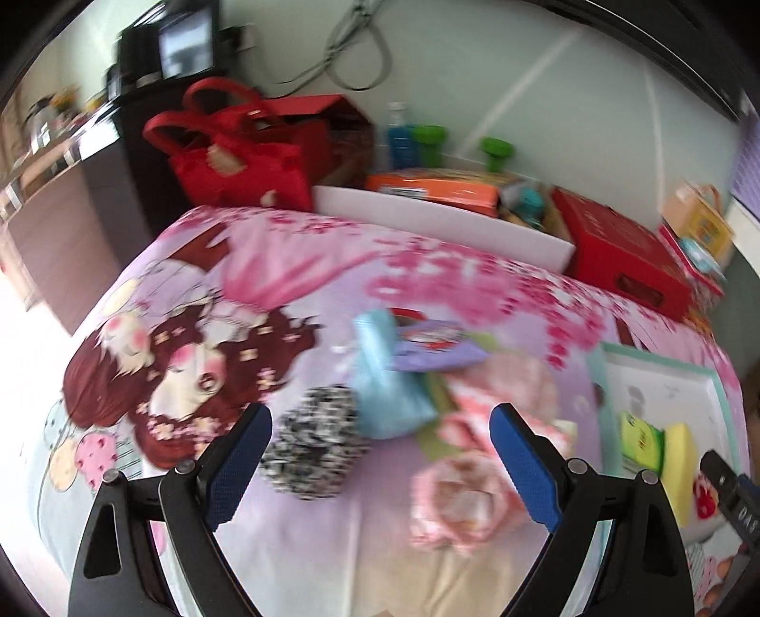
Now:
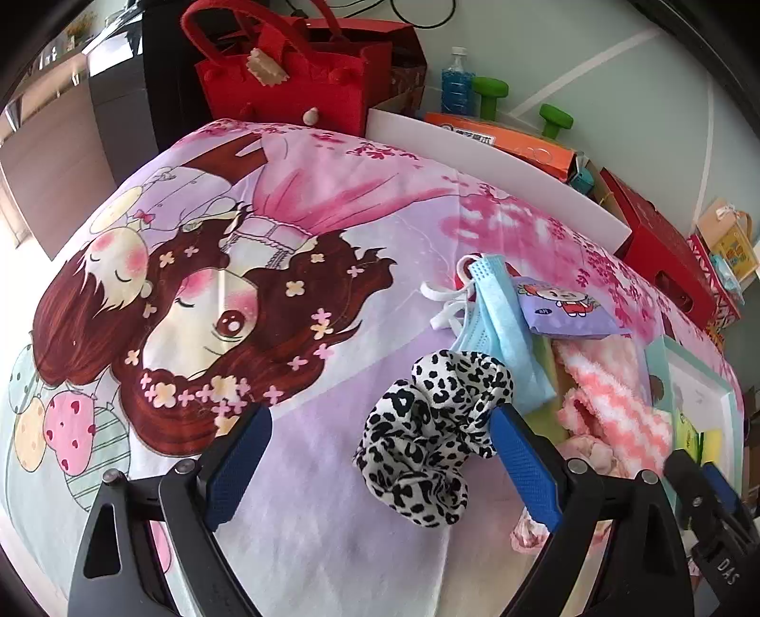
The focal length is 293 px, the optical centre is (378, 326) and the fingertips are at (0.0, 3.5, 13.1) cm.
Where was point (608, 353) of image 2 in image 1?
[496, 375]
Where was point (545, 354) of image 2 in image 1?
[431, 385]
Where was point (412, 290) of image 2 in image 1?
[333, 347]
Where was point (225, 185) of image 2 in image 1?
[201, 274]
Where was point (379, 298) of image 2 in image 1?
[309, 356]
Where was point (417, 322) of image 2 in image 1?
[331, 371]
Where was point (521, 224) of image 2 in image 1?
[445, 269]
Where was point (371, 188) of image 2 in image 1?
[310, 264]
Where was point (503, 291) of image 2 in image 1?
[379, 341]
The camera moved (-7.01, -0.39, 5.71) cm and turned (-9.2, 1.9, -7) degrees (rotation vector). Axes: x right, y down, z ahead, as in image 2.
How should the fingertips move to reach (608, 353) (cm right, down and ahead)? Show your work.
In image 1: (496, 375)
Lens distortion: too large to triangulate
Estimated depth ≈ 14.0 cm
Right of the camera ≈ 14.3 cm
Down from the camera ≈ 1.7 cm
Offset = (right, down, depth) - fingertips = (14.3, 1.7, 14.0) - (0.0, 3.5, 13.1) = (14.3, -1.8, 0.9) cm
Between the fingers? no
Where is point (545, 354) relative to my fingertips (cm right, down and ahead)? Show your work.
In image 1: (431, 385)
Lens distortion: too large to triangulate
Estimated depth ≈ 14.7 cm
Right of the camera ≈ 9.5 cm
Down from the camera ≈ 1.6 cm
Offset = (right, down, depth) - fingertips = (9.5, 1.6, 14.7) - (0.0, 3.5, 13.1) = (9.5, -1.9, 1.6) cm
Between the fingers? no
